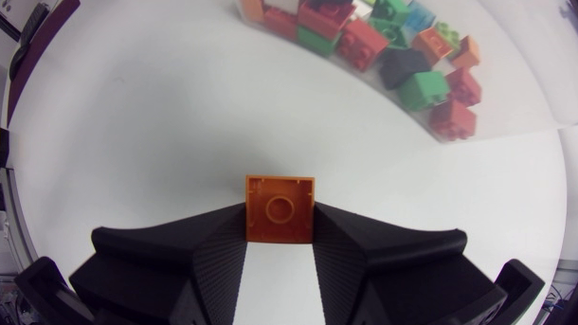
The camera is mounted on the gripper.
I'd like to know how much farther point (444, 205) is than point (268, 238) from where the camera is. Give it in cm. 4.6 cm
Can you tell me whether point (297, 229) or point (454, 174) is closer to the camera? point (297, 229)
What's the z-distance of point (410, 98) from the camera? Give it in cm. 13.7 cm
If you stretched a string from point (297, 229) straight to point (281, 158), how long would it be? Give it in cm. 5.9 cm
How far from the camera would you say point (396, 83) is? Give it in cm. 13.3 cm
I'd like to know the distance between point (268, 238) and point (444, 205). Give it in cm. 15.4 cm
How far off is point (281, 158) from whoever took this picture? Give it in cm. 15.1 cm
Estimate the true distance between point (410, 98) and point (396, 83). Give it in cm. 1.6 cm
